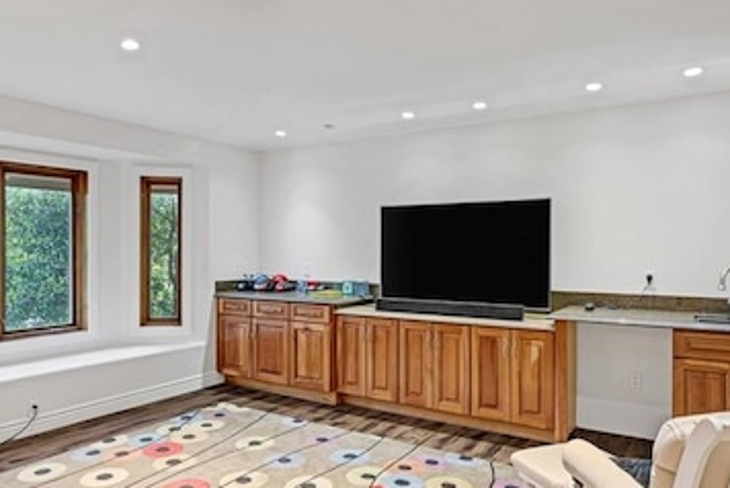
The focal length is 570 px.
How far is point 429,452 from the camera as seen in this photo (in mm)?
3948

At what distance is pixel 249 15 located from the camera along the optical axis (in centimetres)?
265

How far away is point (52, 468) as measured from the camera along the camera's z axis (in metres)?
3.55

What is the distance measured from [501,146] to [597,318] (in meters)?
1.70

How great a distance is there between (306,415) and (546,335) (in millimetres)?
2074

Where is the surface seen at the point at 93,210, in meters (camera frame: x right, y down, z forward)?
(-2.54, -0.31, 5.27)

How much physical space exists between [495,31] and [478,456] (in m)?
2.69

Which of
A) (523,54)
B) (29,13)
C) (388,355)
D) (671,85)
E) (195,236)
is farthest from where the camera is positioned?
(195,236)

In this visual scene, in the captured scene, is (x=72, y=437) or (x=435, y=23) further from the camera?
(x=72, y=437)

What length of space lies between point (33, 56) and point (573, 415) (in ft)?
14.1

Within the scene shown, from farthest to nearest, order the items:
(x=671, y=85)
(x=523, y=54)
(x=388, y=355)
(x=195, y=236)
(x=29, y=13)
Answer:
(x=195, y=236), (x=388, y=355), (x=671, y=85), (x=523, y=54), (x=29, y=13)

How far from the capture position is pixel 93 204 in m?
5.27

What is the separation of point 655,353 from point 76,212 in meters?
4.98

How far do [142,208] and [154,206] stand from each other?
124 millimetres

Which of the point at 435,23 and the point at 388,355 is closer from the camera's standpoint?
the point at 435,23

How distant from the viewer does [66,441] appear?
4.04 m

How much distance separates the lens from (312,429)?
173 inches

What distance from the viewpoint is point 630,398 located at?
4253mm

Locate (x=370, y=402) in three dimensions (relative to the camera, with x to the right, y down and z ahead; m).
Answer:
(0.04, 1.39, 4.97)

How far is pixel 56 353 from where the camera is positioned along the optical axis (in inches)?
194

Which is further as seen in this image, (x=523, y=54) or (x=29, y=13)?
(x=523, y=54)

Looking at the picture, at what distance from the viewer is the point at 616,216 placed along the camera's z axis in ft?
14.4

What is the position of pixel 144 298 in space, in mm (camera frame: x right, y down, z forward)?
(-2181, 542, 5577)
